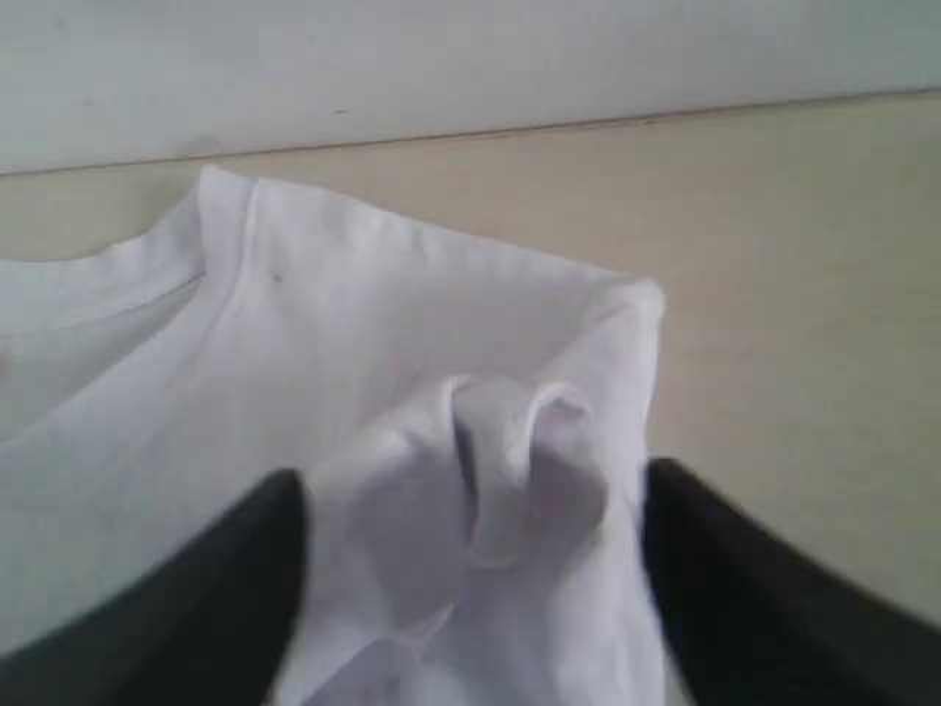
(1) Determine the vertical component, in the gripper camera image, of the white T-shirt at pixel column 518, row 459's offset from the gripper's pointing line.
Solution: Up by 0.2 in.
(2) Report the distance the white T-shirt at pixel column 518, row 459 lies ahead of the fingertips along the gripper's heading.
Solution: 0.4 in.
